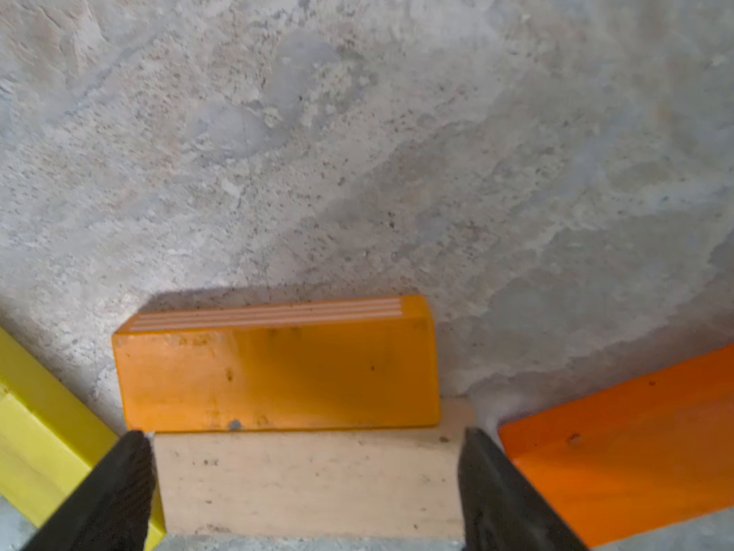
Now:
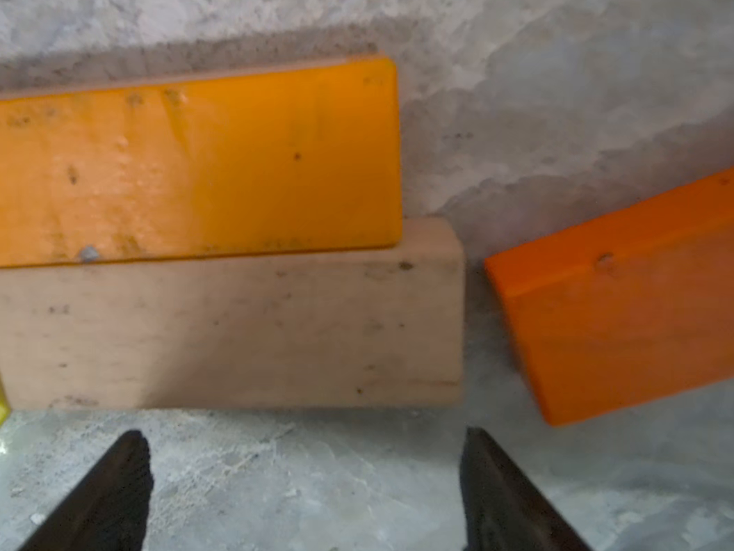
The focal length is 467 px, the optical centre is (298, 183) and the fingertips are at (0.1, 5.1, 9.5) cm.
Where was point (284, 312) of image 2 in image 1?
[363, 468]
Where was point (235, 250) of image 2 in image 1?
[332, 426]
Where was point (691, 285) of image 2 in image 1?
[634, 457]
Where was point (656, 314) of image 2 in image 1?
[614, 476]
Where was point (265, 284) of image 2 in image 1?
[351, 449]
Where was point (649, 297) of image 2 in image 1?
[608, 464]
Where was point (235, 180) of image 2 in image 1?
[335, 385]
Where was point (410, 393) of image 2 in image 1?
[451, 529]
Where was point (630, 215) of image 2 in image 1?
[591, 404]
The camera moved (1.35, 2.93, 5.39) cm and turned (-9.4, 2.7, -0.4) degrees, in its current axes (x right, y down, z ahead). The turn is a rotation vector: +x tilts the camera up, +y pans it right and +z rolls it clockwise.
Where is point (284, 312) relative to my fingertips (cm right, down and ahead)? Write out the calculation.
In image 1: (363, 468)
Lens distortion: small, but non-square pixels can throw off triangulation
Depth by eye ≈ 8.3 cm
Right of the camera ≈ -0.2 cm
Down from the camera ≈ 2.1 cm
From the fingertips = (right, down, depth) - fingertips = (-0.2, 2.1, 8.3) - (0.1, 5.1, 9.5) = (-0.3, -3.0, -1.2) cm
Between the fingers? no
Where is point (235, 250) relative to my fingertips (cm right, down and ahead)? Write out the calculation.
In image 1: (332, 426)
Lens distortion: small, but non-square pixels can throw off triangulation
Depth by eye ≈ 8.0 cm
Right of the camera = (x - centre x) · depth / focal length = (235 - 298) · 8.0 / 467 = -1.1 cm
Down from the camera = (y - centre y) · depth / focal length = (250 - 183) · 8.0 / 467 = 1.1 cm
From the fingertips = (right, down, depth) - fingertips = (-1.1, 1.1, 8.0) - (0.1, 5.1, 9.5) = (-1.2, -4.0, -1.5) cm
Between the fingers? no
